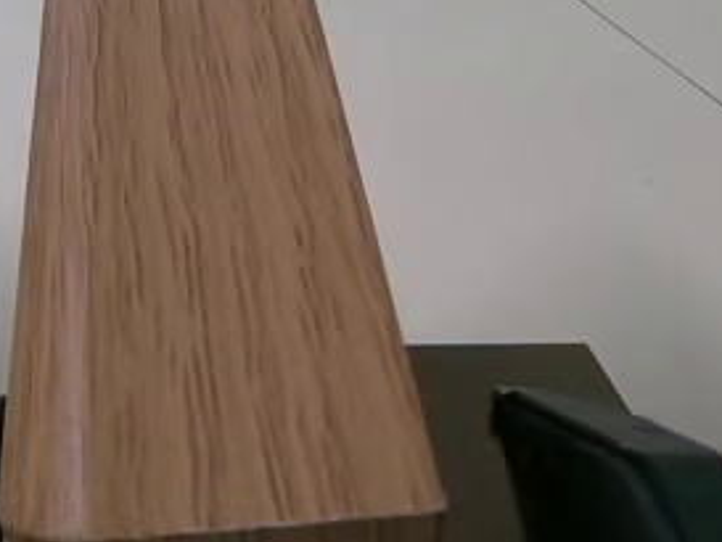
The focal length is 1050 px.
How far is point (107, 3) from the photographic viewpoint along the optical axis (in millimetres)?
114

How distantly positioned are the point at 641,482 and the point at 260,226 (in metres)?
0.036

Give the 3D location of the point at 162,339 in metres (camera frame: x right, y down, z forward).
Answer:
(-0.016, 0.005, 0.082)

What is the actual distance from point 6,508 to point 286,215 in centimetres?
3.5

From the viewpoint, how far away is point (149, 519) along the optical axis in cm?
7.0

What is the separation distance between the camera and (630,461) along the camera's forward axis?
83 millimetres

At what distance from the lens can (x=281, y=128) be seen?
0.100 metres

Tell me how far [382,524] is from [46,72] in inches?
2.50

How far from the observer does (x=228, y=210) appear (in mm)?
92

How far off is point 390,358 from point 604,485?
19 millimetres

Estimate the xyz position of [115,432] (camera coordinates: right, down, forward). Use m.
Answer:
(-0.018, 0.012, 0.076)

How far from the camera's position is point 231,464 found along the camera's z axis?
0.074m

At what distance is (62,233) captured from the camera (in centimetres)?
9.1

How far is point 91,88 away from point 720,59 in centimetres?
23.8

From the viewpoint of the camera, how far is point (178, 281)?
86mm

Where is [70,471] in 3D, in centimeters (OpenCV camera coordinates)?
(-2.1, 1.5, 7.3)

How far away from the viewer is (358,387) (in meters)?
0.079
